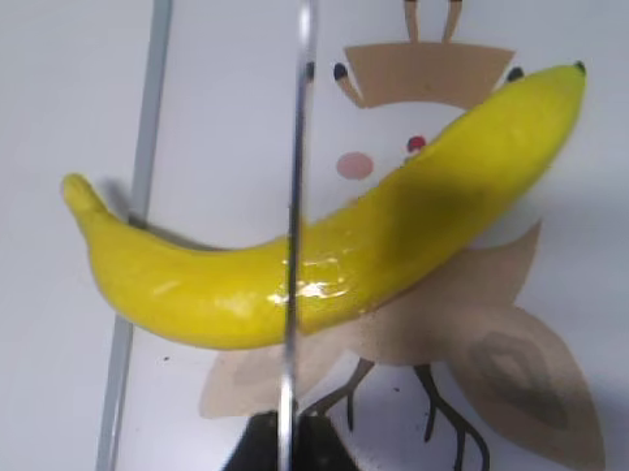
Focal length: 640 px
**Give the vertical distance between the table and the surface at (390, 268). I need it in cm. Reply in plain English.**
Its height is 3.3 centimeters.

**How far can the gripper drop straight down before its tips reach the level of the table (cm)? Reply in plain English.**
The tips are 10.9 centimeters up.

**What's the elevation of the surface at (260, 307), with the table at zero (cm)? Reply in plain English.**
Its height is 3.4 centimeters.

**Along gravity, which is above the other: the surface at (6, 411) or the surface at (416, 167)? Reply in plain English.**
It's the surface at (416, 167).

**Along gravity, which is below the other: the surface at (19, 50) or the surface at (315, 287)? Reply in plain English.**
It's the surface at (19, 50).

